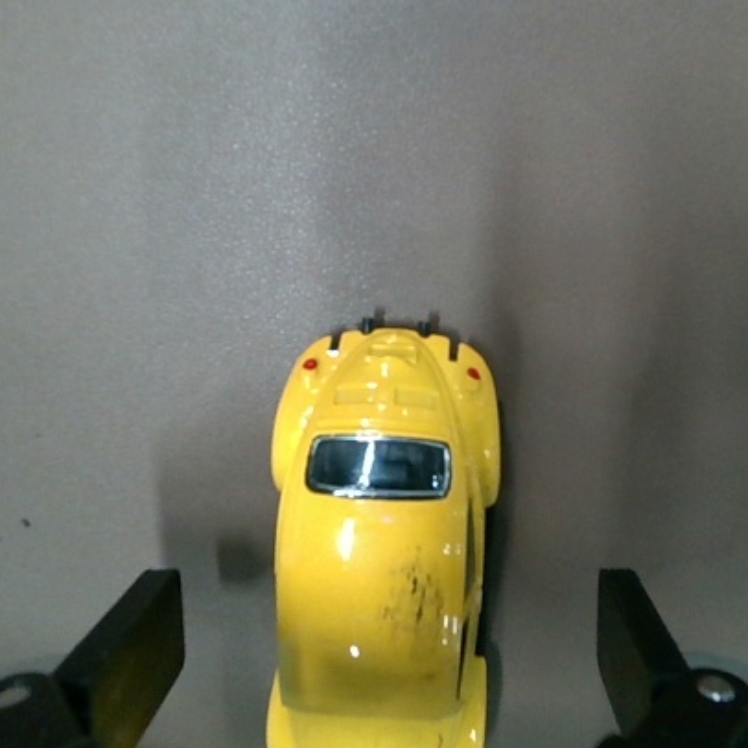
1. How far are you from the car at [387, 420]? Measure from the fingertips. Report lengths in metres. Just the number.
0.053
